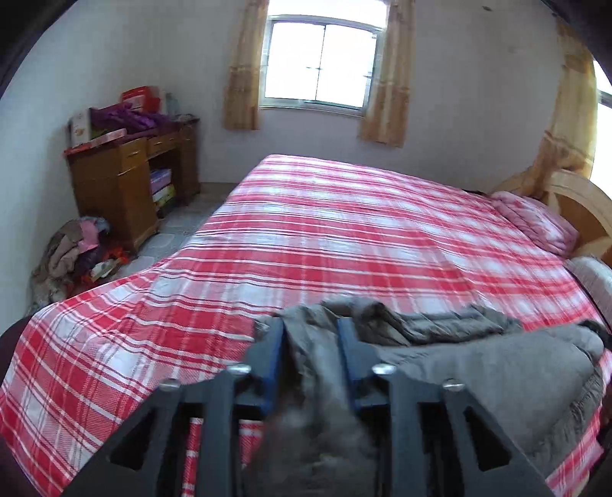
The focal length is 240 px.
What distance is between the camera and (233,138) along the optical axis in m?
1.886

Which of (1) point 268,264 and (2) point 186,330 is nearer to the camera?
(2) point 186,330

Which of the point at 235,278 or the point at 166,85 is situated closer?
the point at 235,278

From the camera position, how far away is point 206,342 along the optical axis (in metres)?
0.293

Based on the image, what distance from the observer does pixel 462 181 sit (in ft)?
6.634

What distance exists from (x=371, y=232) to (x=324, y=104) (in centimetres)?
176.1

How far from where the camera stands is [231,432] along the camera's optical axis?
0.049m

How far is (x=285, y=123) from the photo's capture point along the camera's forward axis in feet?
5.987

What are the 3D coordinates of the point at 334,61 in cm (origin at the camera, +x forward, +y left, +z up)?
(151.6, -23.1, 178.3)

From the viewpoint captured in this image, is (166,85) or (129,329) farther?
(166,85)

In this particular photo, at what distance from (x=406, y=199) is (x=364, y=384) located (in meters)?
0.997

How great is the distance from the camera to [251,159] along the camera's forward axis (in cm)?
201.4

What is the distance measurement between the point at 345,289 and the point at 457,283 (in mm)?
283

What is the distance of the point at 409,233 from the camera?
0.650 m

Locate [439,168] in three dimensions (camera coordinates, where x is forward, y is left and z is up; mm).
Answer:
(1977, -1321, 952)

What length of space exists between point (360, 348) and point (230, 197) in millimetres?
745

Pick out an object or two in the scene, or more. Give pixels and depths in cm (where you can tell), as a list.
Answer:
- wooden desk (126,180): 103.2 cm
- wooden headboard (581,207)
- grey quilted puffer jacket (478,367)

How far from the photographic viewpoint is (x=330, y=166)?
1.252 meters
